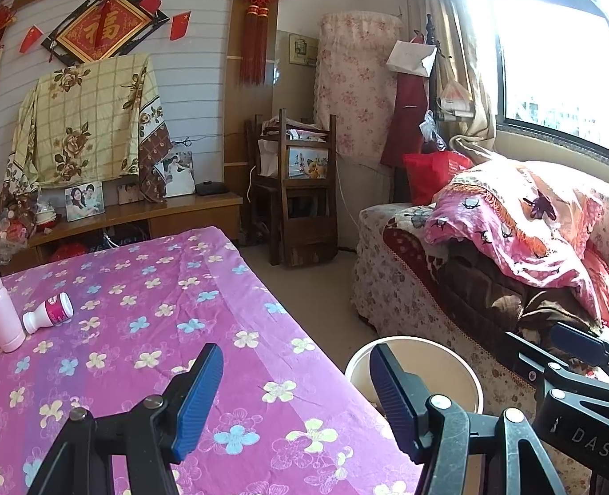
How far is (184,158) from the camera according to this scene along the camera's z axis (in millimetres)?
1567

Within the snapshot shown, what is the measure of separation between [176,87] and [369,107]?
3.984ft

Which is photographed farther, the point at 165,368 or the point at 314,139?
the point at 314,139

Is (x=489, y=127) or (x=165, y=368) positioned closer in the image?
(x=165, y=368)

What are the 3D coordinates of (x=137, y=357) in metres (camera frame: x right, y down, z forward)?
(-0.234, 0.148, 0.307)

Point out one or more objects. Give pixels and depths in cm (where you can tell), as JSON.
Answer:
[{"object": "table", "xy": [214, 329], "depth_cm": 38.5}, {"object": "pink label", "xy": [52, 311]}, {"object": "low wooden cabinet", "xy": [188, 213], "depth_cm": 140.4}]

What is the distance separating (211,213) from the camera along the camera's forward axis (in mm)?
1472

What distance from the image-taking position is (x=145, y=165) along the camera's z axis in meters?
1.23

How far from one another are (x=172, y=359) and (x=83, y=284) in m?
0.38

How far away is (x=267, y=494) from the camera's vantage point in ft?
0.54

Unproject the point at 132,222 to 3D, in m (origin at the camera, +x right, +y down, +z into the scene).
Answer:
(-0.966, -0.165, 1.319)

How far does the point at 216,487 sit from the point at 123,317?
0.34m

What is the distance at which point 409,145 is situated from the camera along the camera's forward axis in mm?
1313

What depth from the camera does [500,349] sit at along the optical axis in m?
0.12

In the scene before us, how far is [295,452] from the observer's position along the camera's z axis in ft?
0.69

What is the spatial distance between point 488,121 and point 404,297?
1226 millimetres

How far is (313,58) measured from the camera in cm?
176.5

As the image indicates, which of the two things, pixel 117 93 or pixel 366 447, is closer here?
pixel 366 447
